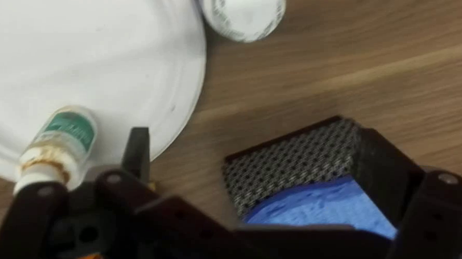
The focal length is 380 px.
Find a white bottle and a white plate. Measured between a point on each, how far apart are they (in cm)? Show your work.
White bottle: at (52, 159), depth ≈ 25.2 cm
White plate: at (48, 22), depth ≈ 28.8 cm
Difference across the image ≈ 9.9 cm
Depth difference = 28.8 - 25.2 = 3.6 cm
Distance = √(difference across the image² + depth difference²) = √(9.9² + 3.6²) = 10.5 cm
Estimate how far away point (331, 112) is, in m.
0.33
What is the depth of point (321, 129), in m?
0.32
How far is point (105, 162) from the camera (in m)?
0.32
